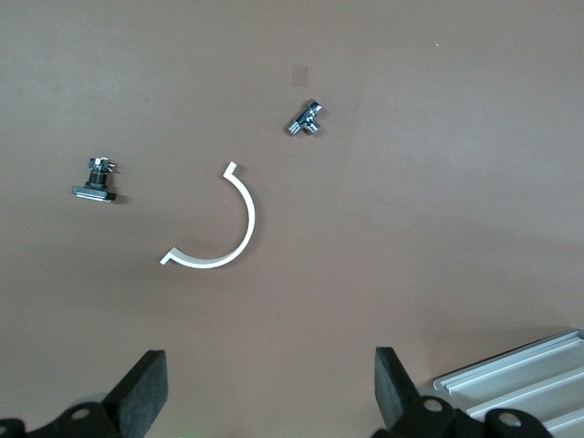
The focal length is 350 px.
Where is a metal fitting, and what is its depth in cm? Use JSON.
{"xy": [305, 122], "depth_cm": 53.6}
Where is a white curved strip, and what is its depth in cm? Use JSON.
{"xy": [202, 264], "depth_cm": 56.6}
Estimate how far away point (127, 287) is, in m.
0.580
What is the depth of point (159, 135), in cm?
54.2
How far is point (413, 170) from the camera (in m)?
0.568
